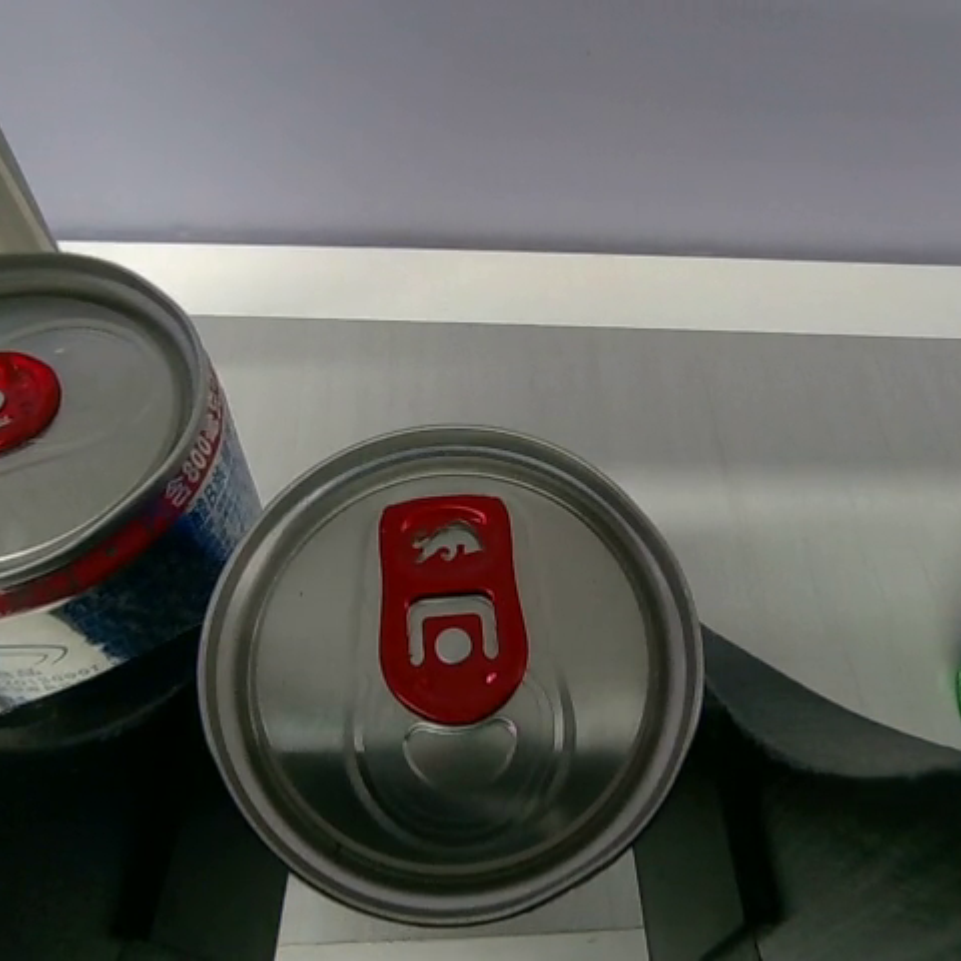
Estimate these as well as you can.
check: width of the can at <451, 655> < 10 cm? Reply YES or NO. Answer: YES
